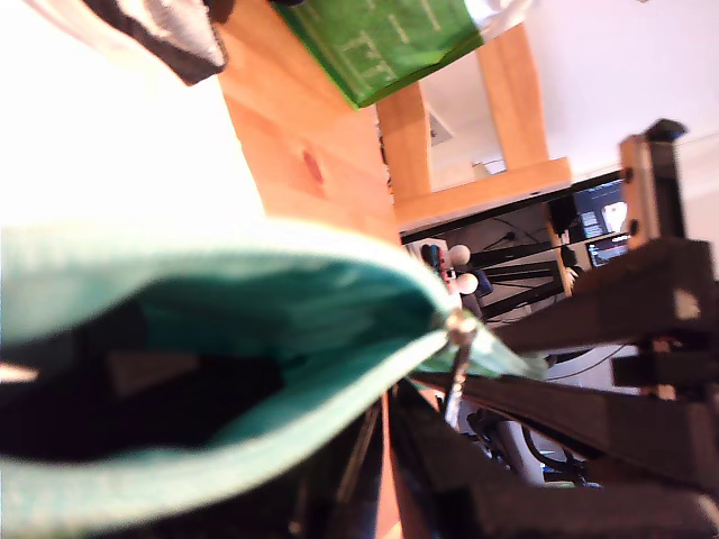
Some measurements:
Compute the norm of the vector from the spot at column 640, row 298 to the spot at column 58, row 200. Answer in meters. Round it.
About 0.20 meters.
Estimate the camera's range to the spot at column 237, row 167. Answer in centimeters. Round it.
Depth: 29 centimeters.
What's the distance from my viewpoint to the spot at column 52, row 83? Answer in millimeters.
Looks like 194 millimeters.
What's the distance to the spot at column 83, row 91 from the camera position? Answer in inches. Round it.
I'd say 8 inches.
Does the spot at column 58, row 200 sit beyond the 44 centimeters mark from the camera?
no
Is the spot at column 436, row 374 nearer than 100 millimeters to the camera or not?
no
